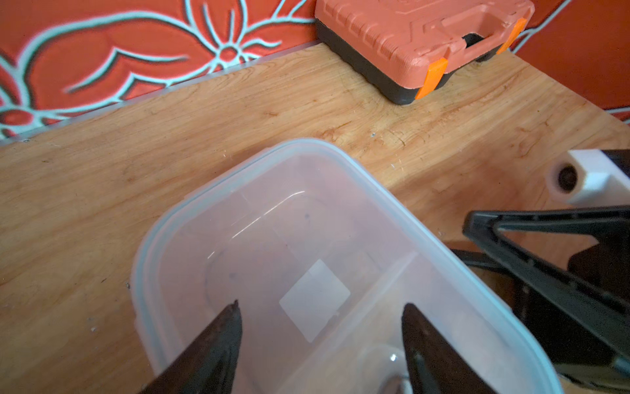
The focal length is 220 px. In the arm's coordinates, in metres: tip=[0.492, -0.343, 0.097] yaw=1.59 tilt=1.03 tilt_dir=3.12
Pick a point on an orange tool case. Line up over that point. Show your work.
Orange tool case: at (405, 43)
Going straight down, the gripper lands at: (311, 324)
Gap right in the image ≈ 0.099 m
Gap up in the image ≈ 0.249 m
Image right, in the arm's axes = (cos(yaw), sin(yaw)) = (cos(1.59), sin(1.59)) = (-0.019, 1.000)
Image up, in the arm's axes = (-sin(yaw), cos(yaw)) = (-1.000, -0.019)
Move = gap right * image right + gap up * image up = 0.099 * (-0.019, 1.000) + 0.249 * (-1.000, -0.019) = (-0.251, 0.094) m
Target = tip + move = (0.492, -0.343) + (-0.251, 0.094) = (0.241, -0.249) m
Length of the move = sqrt((-0.251)^2 + 0.094^2) = 0.268 m
Already lined up (within 0.02 m)? 0.268 >= 0.02, so no
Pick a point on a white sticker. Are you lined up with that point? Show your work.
White sticker: at (311, 301)
Going straight down, the gripper lands at: (311, 324)
Gap right in the image ≈ 0.000 m
Gap up in the image ≈ 0.015 m
Image right, in the arm's axes = (cos(yaw), sin(yaw)) = (cos(1.59), sin(1.59)) = (-0.019, 1.000)
Image up, in the arm's axes = (-sin(yaw), cos(yaw)) = (-1.000, -0.019)
Move = gap right * image right + gap up * image up = 0.000 * (-0.019, 1.000) + 0.015 * (-1.000, -0.019) = (-0.015, 0.000) m
Target = tip + move = (0.492, -0.343) + (-0.015, 0.000) = (0.477, -0.343) m
Length of the move = sqrt((-0.015)^2 + 0.000^2) = 0.015 m
Lined up (within 0.02 m)? 0.015 < 0.02, so yes
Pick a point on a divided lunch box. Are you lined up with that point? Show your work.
Divided lunch box: at (294, 237)
Going straight down, the gripper lands at: (311, 324)
Gap right in the image ≈ -0.016 m
Gap up in the image ≈ 0.061 m
Image right, in the arm's axes = (cos(yaw), sin(yaw)) = (cos(1.59), sin(1.59)) = (-0.019, 1.000)
Image up, in the arm's axes = (-sin(yaw), cos(yaw)) = (-1.000, -0.019)
Move = gap right * image right + gap up * image up = -0.016 * (-0.019, 1.000) + 0.061 * (-1.000, -0.019) = (-0.061, -0.017) m
Target = tip + move = (0.492, -0.343) + (-0.061, -0.017) = (0.431, -0.360) m
Length of the move = sqrt((-0.061)^2 + (-0.017)^2) = 0.063 m
Lined up (within 0.02 m)? 0.063 >= 0.02, so no
